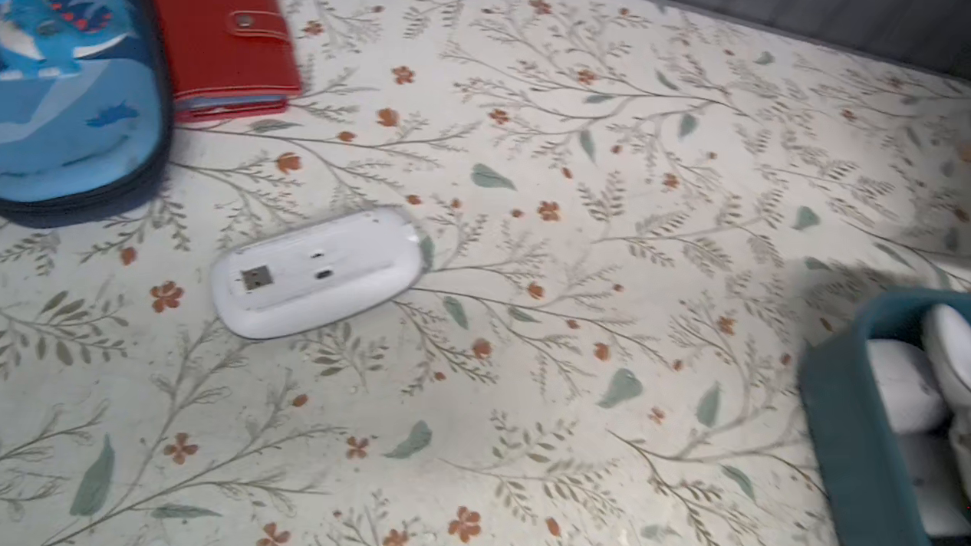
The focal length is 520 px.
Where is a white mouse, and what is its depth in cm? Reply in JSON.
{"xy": [330, 269], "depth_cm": 27.9}
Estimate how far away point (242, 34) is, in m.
0.330
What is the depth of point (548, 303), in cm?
33.1
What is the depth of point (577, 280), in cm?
34.2
